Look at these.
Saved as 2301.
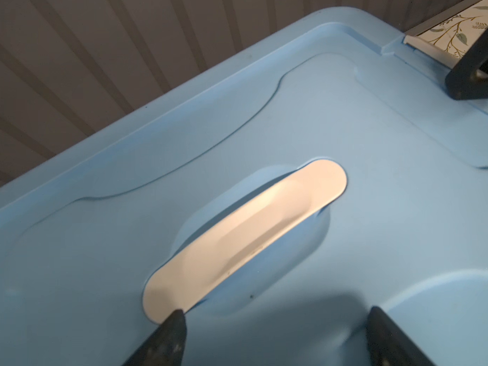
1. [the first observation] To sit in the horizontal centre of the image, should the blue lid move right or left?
left
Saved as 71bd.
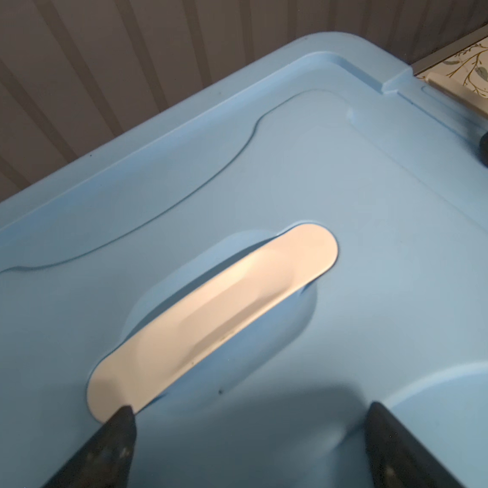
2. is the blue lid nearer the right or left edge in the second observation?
right
